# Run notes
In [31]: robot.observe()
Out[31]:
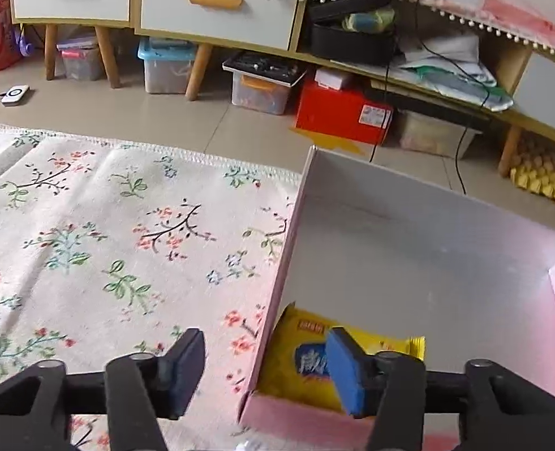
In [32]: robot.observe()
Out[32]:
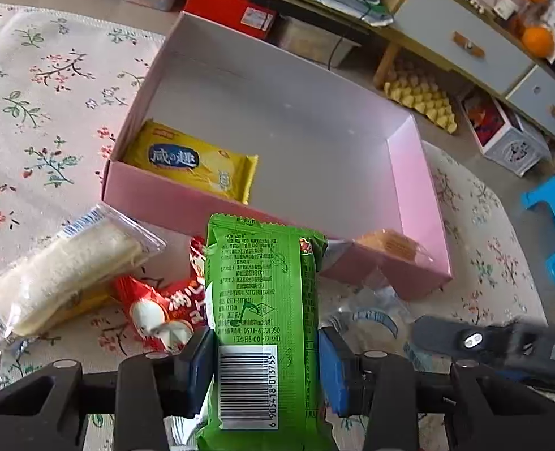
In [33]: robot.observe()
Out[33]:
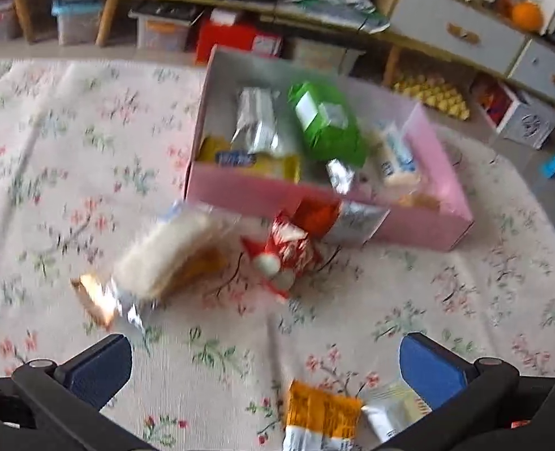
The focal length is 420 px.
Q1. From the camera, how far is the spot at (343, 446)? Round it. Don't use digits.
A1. Twenty-three centimetres.

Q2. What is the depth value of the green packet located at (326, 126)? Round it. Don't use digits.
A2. Thirty-seven centimetres.

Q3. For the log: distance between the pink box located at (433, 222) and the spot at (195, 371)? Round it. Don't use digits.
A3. Twenty-three centimetres.

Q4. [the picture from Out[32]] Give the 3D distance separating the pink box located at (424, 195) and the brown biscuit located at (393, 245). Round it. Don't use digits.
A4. Nine centimetres.

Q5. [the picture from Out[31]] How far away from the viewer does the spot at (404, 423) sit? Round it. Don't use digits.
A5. Seven centimetres.

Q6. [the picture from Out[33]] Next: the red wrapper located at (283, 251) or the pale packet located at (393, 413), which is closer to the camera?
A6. The pale packet.

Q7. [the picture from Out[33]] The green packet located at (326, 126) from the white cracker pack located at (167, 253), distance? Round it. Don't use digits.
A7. Nineteen centimetres.

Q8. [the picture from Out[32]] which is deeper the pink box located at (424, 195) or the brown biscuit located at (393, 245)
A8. The pink box.

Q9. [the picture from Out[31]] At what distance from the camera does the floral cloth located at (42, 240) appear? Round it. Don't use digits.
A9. Twenty-five centimetres.

